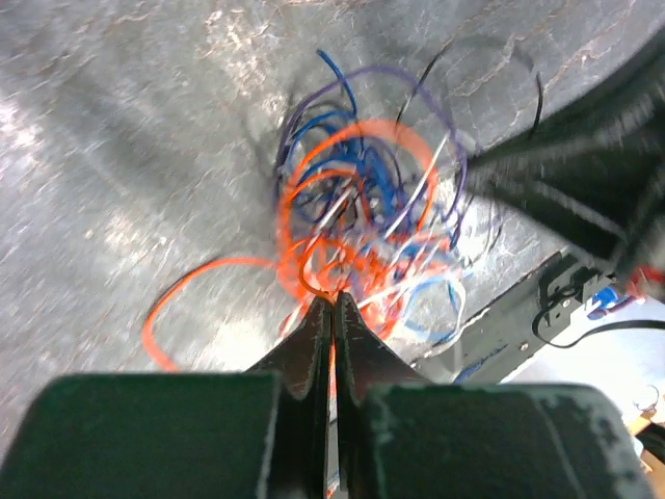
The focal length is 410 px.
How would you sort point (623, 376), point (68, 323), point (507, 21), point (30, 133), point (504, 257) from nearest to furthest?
point (30, 133)
point (68, 323)
point (507, 21)
point (504, 257)
point (623, 376)

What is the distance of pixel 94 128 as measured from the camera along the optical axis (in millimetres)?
148

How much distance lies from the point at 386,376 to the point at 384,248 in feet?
0.423

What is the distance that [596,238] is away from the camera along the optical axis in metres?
0.165

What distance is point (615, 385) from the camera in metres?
0.574

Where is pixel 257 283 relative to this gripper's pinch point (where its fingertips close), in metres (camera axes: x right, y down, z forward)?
(-0.041, -0.002, 0.066)

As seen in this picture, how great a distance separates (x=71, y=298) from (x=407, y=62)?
0.185 meters

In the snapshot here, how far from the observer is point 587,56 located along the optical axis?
0.244 metres

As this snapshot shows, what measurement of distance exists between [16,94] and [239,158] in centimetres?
7.8

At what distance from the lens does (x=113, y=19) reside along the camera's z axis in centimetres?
13.6

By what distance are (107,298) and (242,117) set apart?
10.1 centimetres

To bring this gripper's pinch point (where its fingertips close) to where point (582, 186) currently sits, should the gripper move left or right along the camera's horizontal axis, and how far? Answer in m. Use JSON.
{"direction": "right", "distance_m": 0.097}

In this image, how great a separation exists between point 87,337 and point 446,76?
8.43 inches

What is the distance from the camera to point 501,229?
0.288 m

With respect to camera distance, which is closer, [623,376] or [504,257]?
[504,257]

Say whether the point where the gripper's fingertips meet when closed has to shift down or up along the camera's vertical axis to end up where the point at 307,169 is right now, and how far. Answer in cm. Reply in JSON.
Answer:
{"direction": "up", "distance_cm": 5.8}

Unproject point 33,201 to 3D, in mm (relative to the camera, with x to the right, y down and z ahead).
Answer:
(-114, -18, 151)

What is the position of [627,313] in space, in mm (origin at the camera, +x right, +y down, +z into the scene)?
(329, 72, 460)

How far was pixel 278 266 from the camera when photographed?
216 millimetres

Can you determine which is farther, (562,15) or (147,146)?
(562,15)

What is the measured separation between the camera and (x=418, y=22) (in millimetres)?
185

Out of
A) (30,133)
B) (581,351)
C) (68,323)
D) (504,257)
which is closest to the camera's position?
(30,133)

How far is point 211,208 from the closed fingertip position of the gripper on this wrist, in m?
0.075

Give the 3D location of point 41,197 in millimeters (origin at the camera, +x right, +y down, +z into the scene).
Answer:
(-112, -20, 151)

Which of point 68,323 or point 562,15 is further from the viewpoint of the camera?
point 562,15

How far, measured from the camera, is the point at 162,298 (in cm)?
19.4

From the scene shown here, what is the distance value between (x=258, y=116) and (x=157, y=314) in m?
0.106
